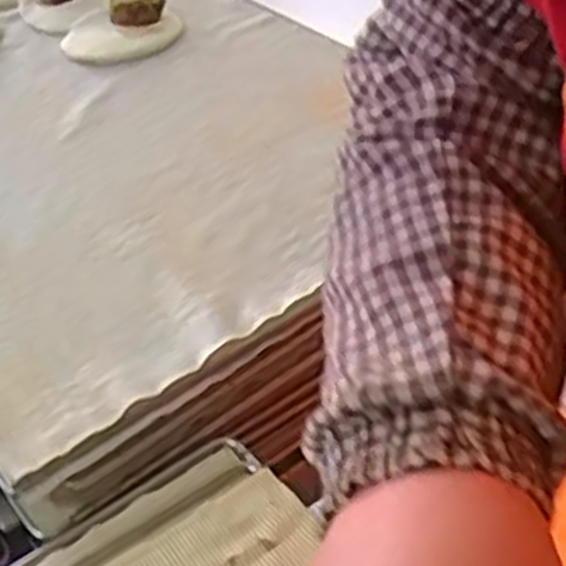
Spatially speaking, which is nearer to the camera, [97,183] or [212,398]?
[212,398]

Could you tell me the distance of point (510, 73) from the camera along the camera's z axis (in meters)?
0.336

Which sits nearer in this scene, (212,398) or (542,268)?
(542,268)

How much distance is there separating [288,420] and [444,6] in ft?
0.973

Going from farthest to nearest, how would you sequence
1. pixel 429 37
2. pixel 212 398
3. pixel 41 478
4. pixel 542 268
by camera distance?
1. pixel 212 398
2. pixel 41 478
3. pixel 429 37
4. pixel 542 268

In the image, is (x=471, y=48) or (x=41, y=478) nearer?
(x=471, y=48)

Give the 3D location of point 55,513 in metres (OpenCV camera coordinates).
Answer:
(-0.112, 0.113, 0.473)

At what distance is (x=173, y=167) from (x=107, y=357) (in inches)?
7.07

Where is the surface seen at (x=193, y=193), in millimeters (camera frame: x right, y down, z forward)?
(-59, -59, 632)

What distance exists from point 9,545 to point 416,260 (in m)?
0.300

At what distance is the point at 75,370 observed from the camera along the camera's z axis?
0.514 meters

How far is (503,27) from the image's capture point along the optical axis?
33.0 cm

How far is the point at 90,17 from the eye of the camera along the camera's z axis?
829 mm

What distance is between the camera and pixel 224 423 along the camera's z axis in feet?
1.717

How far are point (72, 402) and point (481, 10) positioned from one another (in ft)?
0.940

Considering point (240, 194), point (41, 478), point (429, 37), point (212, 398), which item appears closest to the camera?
point (429, 37)

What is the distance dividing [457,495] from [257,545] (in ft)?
0.720

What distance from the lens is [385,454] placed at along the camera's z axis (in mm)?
268

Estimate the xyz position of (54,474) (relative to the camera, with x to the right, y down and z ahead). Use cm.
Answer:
(-11.1, 9.2, 46.7)

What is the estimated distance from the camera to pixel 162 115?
2.328 feet

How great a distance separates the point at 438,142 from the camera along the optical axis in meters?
0.327

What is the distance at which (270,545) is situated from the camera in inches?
17.62

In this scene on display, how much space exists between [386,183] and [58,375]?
0.250m
